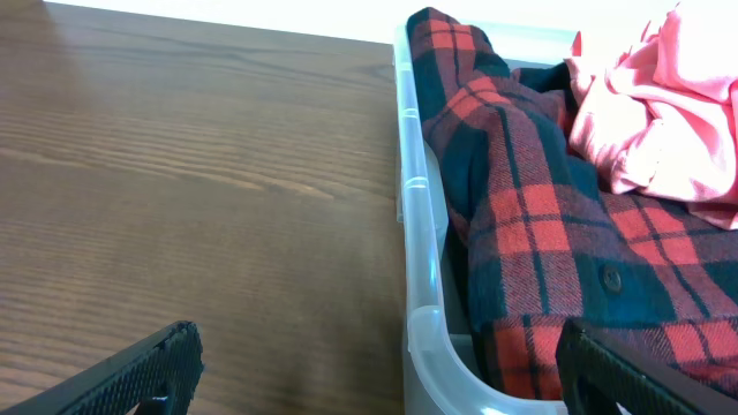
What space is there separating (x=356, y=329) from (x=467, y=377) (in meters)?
0.155

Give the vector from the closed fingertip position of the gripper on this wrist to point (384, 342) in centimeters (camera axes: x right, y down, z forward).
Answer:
(0.9, 5.3, 14.6)

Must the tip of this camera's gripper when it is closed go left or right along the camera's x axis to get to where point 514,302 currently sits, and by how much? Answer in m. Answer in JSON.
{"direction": "right", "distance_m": 0.054}

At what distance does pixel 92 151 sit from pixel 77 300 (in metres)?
0.167

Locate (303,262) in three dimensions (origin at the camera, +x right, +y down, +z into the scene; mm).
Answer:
(-50, 40, 279)

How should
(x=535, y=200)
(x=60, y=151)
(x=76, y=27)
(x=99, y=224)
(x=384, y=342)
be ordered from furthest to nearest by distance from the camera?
(x=76, y=27), (x=60, y=151), (x=99, y=224), (x=384, y=342), (x=535, y=200)

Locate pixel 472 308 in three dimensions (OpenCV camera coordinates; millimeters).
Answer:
(42, 42, 155)

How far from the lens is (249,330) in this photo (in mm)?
239

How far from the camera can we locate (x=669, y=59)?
0.571ft

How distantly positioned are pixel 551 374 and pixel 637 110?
139 millimetres

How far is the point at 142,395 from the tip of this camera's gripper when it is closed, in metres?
0.050

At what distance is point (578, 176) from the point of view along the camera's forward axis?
16.6 cm

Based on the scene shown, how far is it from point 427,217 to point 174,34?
56.5 cm

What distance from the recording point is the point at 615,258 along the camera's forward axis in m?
0.147

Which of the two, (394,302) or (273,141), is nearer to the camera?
(394,302)

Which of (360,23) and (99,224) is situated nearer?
(99,224)

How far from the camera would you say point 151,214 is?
0.975 ft

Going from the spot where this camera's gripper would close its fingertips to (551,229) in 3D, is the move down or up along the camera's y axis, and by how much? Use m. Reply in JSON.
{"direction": "up", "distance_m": 0.025}

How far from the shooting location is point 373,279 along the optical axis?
27.4 centimetres

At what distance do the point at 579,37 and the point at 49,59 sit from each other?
0.578 metres

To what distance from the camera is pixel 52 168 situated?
32.3 centimetres

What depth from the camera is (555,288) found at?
0.137 meters

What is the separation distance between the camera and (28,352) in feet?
0.712

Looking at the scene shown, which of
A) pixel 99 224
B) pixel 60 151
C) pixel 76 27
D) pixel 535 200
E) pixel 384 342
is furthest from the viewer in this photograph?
pixel 76 27

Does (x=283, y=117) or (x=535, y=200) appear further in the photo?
(x=283, y=117)

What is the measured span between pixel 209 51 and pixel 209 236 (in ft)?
1.110

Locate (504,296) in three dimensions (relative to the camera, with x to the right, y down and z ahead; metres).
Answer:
(0.050, 0.033, 0.141)
